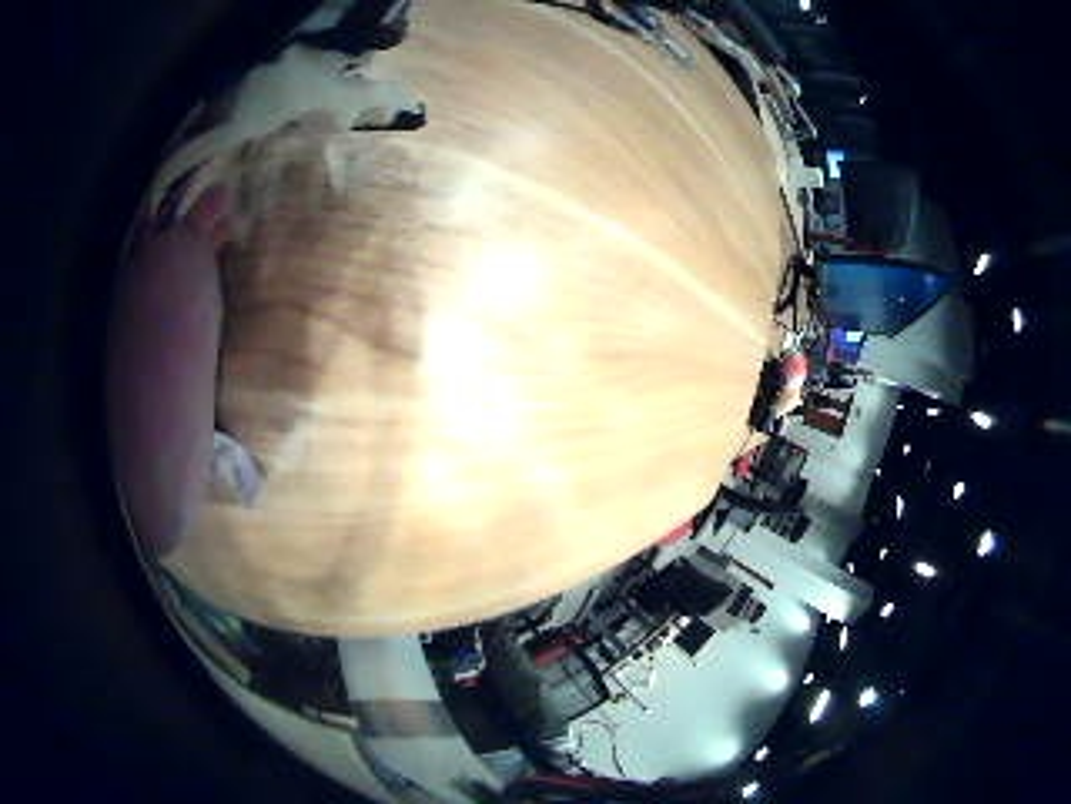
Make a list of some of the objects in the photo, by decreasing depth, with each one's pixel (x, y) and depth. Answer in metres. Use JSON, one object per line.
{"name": "red object", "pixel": [744, 463], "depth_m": 1.744}
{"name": "red object", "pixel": [684, 530], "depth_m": 1.122}

